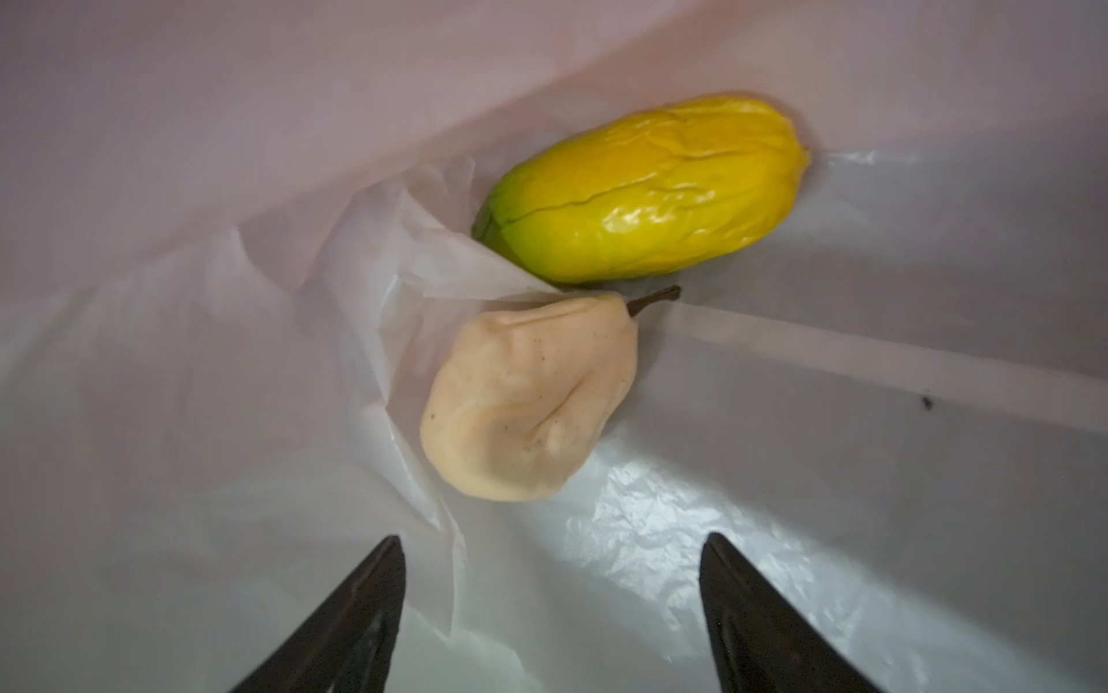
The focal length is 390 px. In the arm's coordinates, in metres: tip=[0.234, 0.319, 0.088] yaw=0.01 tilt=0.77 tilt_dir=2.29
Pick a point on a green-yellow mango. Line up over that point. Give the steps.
Green-yellow mango: at (647, 186)
Where the gripper would land: (640, 484)
Error right in the picture ≈ 0.018 m
Error up in the picture ≈ 0.097 m
Picture right, in the arm's axes = (cos(yaw), sin(yaw)) = (cos(0.01), sin(0.01)) = (1.000, 0.010)
Picture up, in the arm's axes = (-sin(yaw), cos(yaw)) = (-0.010, 1.000)
Move = error right × picture right + error up × picture up = 0.018 × (1.000, 0.010) + 0.097 × (-0.010, 1.000) = (0.017, 0.097) m
New position = tip + move = (0.234, 0.319) + (0.017, 0.097) = (0.251, 0.416) m
Distance to move = √(0.017² + 0.097²) = 0.098 m
Lined up to begin with (within 0.02 m)? 0.098 ≥ 0.02, so no
